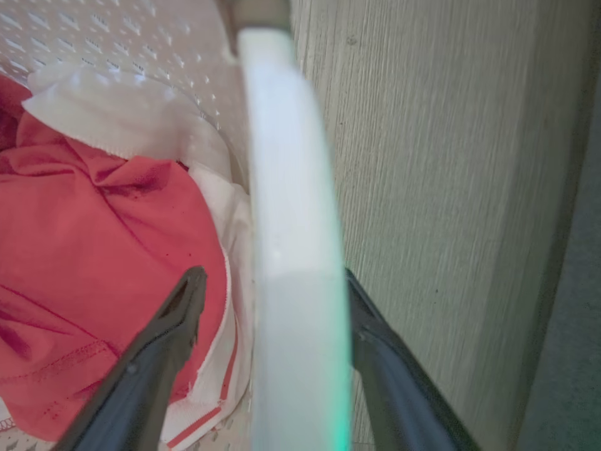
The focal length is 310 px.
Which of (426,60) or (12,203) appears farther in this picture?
(426,60)

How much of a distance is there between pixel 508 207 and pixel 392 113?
0.092 m

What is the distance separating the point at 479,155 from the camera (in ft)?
0.663

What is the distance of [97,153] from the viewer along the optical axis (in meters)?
0.145

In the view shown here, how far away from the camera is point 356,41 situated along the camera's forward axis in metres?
0.197

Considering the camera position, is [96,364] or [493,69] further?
[493,69]

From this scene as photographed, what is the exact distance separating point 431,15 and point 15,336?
0.945 feet

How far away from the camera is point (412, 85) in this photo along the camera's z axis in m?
0.199

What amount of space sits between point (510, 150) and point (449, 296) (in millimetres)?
98

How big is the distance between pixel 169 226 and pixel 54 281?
6.0cm

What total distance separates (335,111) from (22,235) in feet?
0.607

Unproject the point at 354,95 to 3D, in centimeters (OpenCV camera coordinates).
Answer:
(3.3, -8.2, 19.9)

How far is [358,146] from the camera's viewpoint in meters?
0.202

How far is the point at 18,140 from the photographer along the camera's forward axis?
142 mm

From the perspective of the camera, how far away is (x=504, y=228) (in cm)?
20.6

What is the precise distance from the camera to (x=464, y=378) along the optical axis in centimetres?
21.3

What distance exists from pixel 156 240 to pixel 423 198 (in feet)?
0.527

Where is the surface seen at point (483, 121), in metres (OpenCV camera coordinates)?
(0.111, -0.064, 0.201)

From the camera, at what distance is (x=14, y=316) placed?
5.08 inches

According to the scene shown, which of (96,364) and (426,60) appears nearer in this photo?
(96,364)

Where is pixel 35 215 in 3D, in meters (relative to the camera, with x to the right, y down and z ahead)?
(-0.125, -0.005, 0.131)
